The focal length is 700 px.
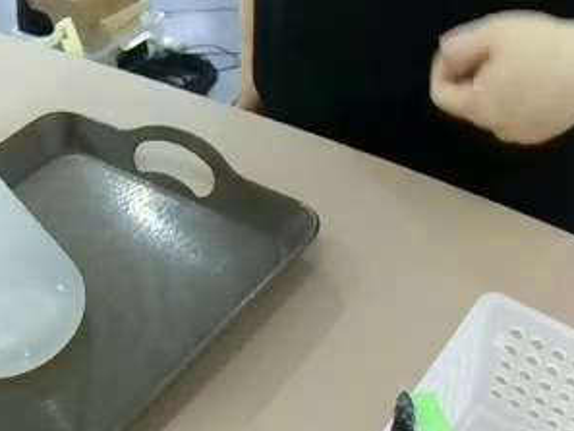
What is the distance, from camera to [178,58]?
2346 mm

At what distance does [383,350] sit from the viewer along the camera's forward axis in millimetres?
406

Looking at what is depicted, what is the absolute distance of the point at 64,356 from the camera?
0.411 metres

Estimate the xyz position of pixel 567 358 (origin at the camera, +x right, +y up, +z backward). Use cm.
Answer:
(13.9, -6.7, -32.0)

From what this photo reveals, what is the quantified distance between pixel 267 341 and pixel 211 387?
4.6 centimetres

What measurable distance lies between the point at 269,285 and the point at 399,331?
0.083 meters

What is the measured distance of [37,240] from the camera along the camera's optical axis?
1.261 ft

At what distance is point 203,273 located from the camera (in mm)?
456

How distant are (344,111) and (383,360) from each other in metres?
0.251

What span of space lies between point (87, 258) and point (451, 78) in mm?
271

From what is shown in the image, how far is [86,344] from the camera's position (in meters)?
0.417

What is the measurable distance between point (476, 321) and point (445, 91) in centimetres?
15.7

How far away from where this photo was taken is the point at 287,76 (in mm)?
597

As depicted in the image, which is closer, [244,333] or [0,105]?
[244,333]

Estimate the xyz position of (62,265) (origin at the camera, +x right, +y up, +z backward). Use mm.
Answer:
(-136, -30, -410)

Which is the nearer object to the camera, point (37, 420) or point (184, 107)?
point (37, 420)

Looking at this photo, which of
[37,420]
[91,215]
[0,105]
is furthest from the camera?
[0,105]

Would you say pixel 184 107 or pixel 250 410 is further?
pixel 184 107

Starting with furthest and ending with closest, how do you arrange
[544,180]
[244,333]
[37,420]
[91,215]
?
[544,180] > [91,215] > [244,333] > [37,420]

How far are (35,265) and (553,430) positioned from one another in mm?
302

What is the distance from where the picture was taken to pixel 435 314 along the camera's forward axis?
424mm

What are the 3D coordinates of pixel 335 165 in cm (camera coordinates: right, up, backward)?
(3.7, 3.8, -53.4)

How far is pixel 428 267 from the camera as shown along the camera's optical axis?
1.482 ft
